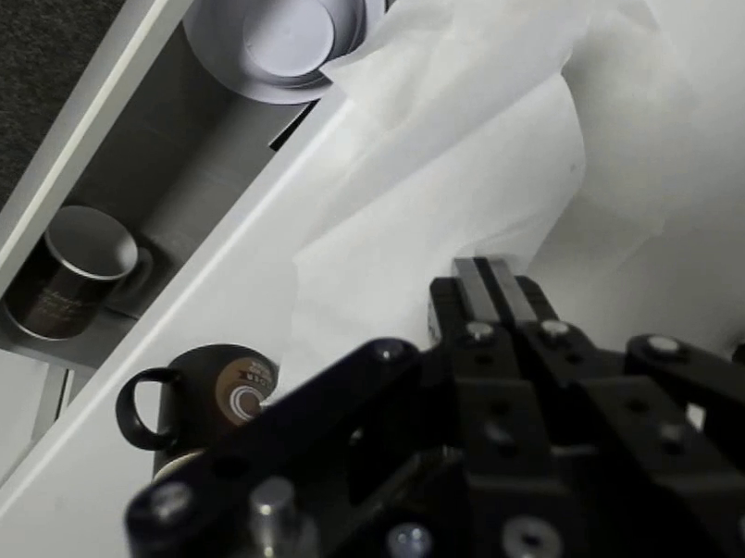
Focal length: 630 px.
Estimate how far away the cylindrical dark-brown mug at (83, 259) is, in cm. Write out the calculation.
Physical span ≈ 13.1 cm
Opposite edges: (32, 336), (111, 217)
Apparent span = sqrt((111 - 32)^2 + (336 - 217)^2) = 143 px
Distance = focal length * physical span / apparent span = 630 * 13.1 / 143 = 57.7 cm
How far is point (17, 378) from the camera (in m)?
1.312
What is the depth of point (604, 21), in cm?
35.3
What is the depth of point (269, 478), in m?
0.089
